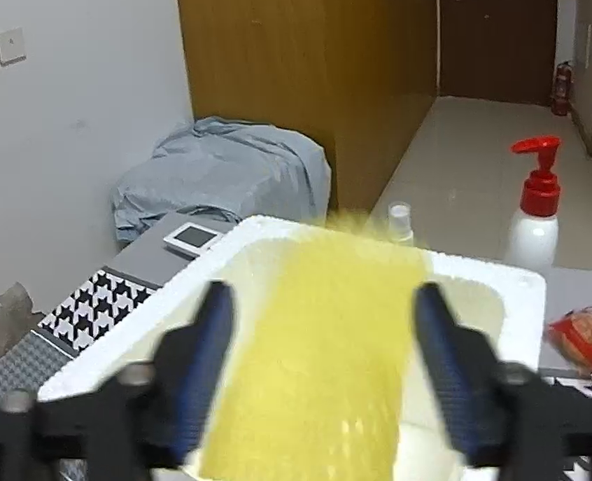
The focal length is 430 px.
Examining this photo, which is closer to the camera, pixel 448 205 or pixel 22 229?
pixel 22 229

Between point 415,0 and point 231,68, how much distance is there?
1.578 metres

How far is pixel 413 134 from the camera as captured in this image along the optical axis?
107.72 inches

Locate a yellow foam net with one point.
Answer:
(322, 376)

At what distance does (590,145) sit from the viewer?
2.279 metres

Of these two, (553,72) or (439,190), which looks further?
(553,72)

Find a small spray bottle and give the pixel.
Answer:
(400, 218)

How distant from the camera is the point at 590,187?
198.2cm

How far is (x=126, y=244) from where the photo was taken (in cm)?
141.7

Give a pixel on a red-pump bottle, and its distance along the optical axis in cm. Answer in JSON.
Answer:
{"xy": [531, 207], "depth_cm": 25.9}

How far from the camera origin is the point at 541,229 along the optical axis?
0.255 m

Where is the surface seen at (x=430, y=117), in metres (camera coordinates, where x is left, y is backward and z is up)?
(-1.035, -3.085, 0.927)

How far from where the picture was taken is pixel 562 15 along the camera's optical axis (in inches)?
104.39

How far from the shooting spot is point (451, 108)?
3212 mm

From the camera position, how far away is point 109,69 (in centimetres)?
118.2

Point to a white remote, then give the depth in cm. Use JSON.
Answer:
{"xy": [195, 236], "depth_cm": 53.2}

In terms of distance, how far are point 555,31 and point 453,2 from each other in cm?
92.1

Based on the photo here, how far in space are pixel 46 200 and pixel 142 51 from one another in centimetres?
59.4

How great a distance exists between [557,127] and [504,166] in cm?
94.3

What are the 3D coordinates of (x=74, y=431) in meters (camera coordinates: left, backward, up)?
(0.043, -0.070, -0.039)

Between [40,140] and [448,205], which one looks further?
[448,205]
